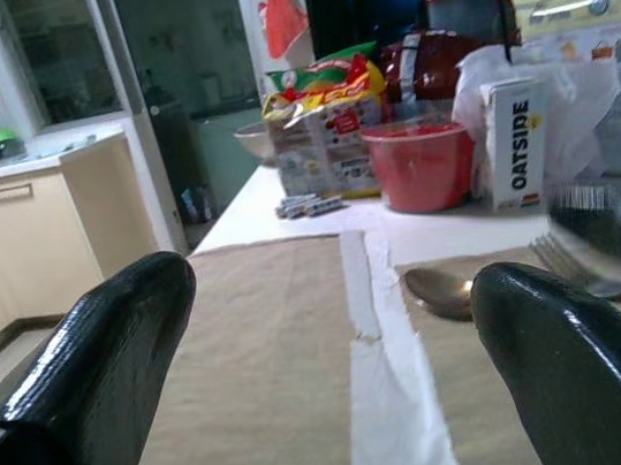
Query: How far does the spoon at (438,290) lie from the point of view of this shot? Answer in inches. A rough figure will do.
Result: Approximately 13 in.
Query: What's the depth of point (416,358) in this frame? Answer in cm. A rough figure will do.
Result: Approximately 27 cm.
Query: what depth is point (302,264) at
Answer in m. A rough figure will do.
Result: Approximately 0.42 m.
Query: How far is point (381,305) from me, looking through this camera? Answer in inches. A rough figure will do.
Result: Approximately 13 in.
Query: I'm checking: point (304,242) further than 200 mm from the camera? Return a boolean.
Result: True
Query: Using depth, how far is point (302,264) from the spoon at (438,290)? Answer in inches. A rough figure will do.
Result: Approximately 5 in.
